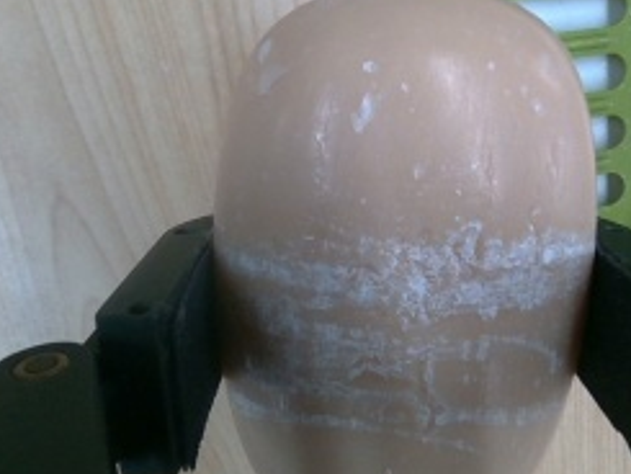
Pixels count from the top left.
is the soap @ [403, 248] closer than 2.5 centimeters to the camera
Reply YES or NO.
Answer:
NO.
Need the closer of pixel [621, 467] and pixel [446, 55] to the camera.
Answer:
Pixel [446, 55].
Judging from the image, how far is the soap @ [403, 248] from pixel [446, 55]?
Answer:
2.2 centimeters.
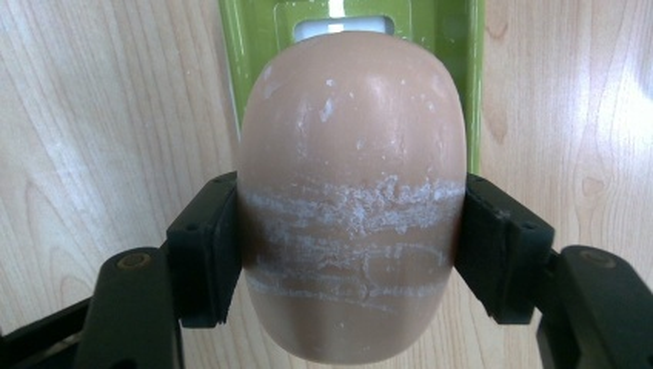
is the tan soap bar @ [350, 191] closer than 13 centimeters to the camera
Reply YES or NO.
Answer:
YES.
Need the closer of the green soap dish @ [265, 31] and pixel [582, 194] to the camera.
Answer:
The green soap dish @ [265, 31].
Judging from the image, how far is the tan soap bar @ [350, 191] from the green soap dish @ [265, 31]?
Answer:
8.7 centimeters.
